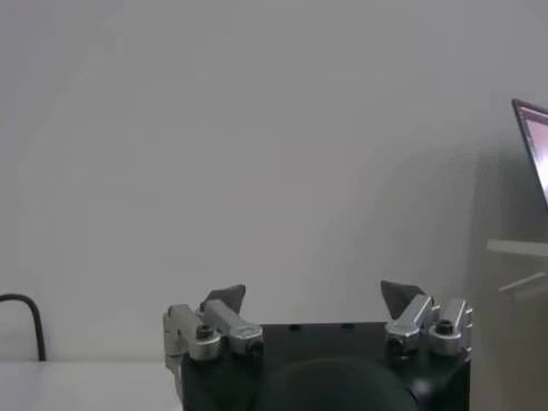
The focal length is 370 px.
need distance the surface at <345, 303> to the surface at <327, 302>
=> about 3.0cm
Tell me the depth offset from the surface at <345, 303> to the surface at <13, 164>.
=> about -8.0cm
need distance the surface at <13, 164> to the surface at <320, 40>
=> about 45.6cm
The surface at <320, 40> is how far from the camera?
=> about 57.2cm
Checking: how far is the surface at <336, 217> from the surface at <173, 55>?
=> about 33.1cm
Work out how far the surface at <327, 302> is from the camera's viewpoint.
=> about 56.1cm
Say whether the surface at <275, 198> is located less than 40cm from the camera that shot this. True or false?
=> false
